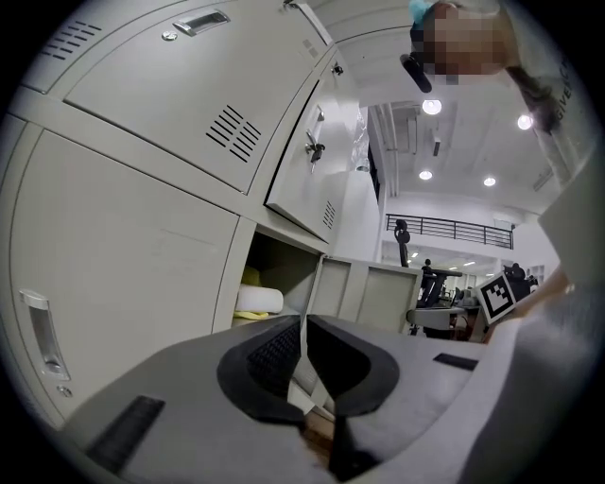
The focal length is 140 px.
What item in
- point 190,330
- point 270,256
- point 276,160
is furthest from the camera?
point 270,256

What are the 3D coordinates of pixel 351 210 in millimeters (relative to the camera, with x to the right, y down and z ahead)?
(174, -116, 504)

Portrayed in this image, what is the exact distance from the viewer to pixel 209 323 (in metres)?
0.16

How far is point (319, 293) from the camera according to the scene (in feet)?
1.32

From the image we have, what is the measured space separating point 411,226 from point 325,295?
22.163 feet

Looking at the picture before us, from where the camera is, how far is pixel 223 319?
0.18 metres

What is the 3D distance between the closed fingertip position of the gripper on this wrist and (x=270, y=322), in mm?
37

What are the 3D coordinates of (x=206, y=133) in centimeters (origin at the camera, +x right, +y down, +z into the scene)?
(-11.7, -13.0, 12.7)

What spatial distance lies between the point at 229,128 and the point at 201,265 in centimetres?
18.2

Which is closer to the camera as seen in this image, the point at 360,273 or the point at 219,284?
the point at 219,284

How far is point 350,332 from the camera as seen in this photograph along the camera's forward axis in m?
0.07

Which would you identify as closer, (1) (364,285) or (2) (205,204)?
(2) (205,204)

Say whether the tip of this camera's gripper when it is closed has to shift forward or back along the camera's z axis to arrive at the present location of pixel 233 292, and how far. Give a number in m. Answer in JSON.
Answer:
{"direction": "forward", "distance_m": 0.080}

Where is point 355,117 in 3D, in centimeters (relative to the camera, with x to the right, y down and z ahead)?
(24.4, -58.5, 52.4)

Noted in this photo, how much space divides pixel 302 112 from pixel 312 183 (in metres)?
0.17

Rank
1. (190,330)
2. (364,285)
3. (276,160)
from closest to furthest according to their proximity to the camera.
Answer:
1. (190,330)
2. (276,160)
3. (364,285)

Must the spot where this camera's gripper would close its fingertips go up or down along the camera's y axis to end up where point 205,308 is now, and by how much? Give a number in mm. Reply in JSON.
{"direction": "down", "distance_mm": 35}

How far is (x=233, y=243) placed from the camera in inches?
7.27

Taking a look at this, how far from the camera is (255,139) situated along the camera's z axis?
0.18 meters

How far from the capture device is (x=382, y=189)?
5364mm

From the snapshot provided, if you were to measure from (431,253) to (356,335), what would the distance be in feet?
22.79

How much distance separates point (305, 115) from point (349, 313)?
49.1cm

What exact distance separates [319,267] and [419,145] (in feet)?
18.37

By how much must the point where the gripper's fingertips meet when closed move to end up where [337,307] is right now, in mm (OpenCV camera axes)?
(87, 132, 264)

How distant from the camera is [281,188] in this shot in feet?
0.71

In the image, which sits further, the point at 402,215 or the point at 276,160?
the point at 402,215

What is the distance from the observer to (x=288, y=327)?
86 mm
